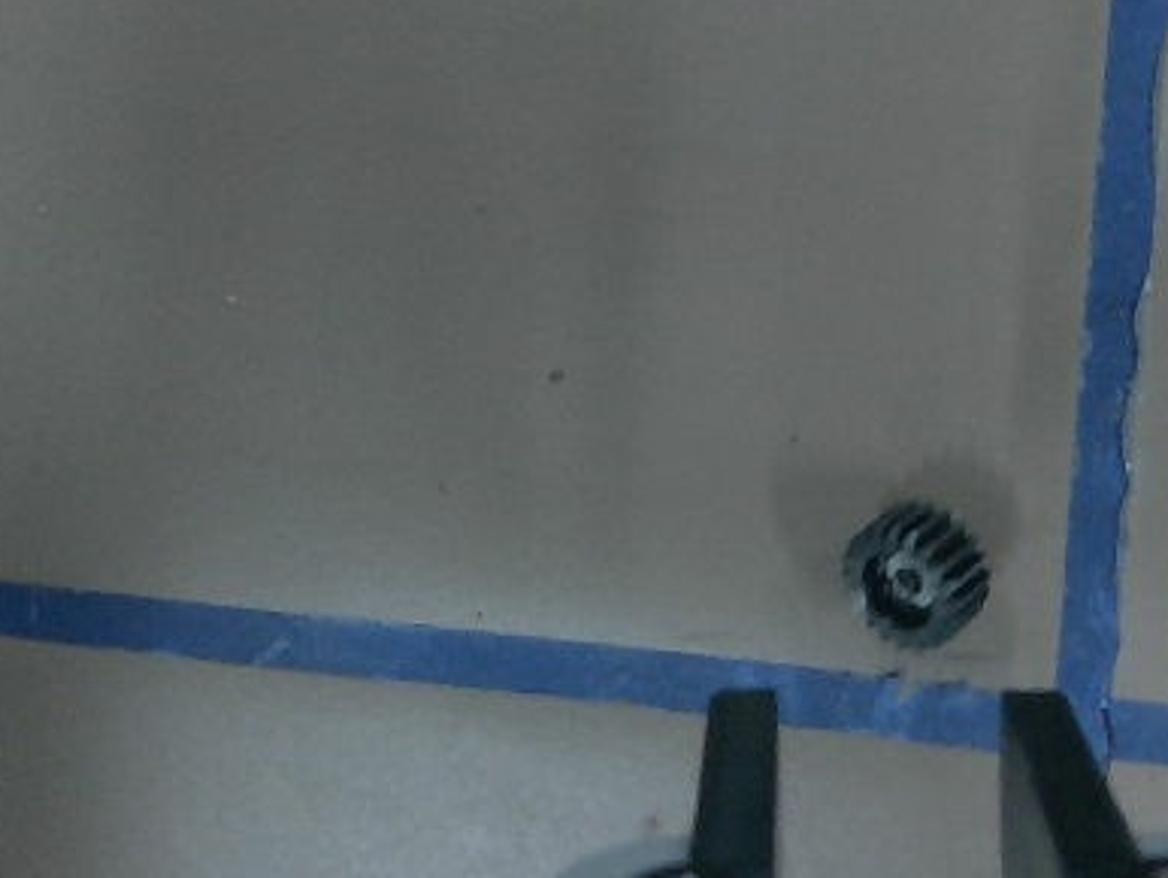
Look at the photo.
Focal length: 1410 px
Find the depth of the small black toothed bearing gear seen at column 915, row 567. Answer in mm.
232

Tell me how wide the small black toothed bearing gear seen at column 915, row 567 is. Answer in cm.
2.3

